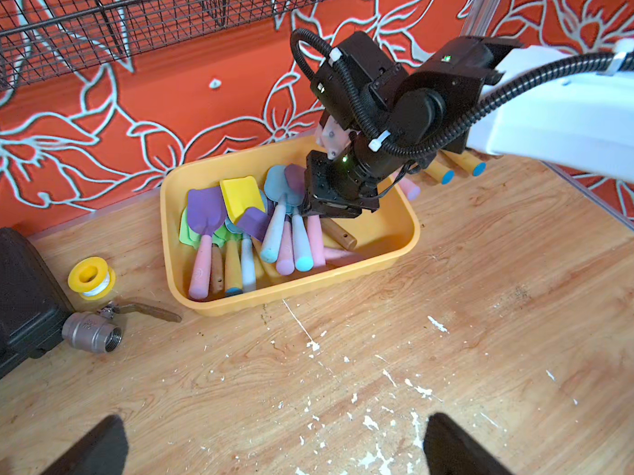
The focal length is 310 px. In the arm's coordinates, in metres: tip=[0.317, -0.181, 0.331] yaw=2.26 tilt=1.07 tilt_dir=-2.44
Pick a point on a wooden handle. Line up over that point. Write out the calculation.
Wooden handle: pixel (332, 230)
Where the gripper would land: (281, 466)
Offset right in the image ≈ 0.089 m
Offset up in the image ≈ 0.292 m
Image right, in the arm's axes = (cos(yaw), sin(yaw)) = (cos(2.26), sin(2.26)) = (-0.636, 0.772)
Image up, in the arm's axes = (-sin(yaw), cos(yaw)) = (-0.772, -0.636)
Move = offset right × image right + offset up × image up = 0.089 × (-0.636, 0.772) + 0.292 × (-0.772, -0.636) = (-0.282, -0.117) m
New position = tip + move = (0.317, -0.181) + (-0.282, -0.117) = (0.035, -0.298) m
Distance to move = √((-0.282)² + (-0.117)²) = 0.305 m
Lined up already (within 0.02 m)? 0.305 ≥ 0.02, so no
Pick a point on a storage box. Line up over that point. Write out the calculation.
Storage box: pixel (387, 230)
Where the gripper would land: (281, 466)
Offset right in the image ≈ 0.179 m
Offset up in the image ≈ 0.297 m
Image right, in the arm's axes = (cos(yaw), sin(yaw)) = (cos(2.26), sin(2.26)) = (-0.636, 0.772)
Image up, in the arm's axes = (-sin(yaw), cos(yaw)) = (-0.772, -0.636)
Move = offset right × image right + offset up × image up = 0.179 × (-0.636, 0.772) + 0.297 × (-0.772, -0.636) = (-0.343, -0.051) m
New position = tip + move = (0.317, -0.181) + (-0.343, -0.051) = (-0.026, -0.232) m
Distance to move = √((-0.343)² + (-0.051)²) = 0.347 m
Lined up already (within 0.02 m)? 0.347 ≥ 0.02, so no
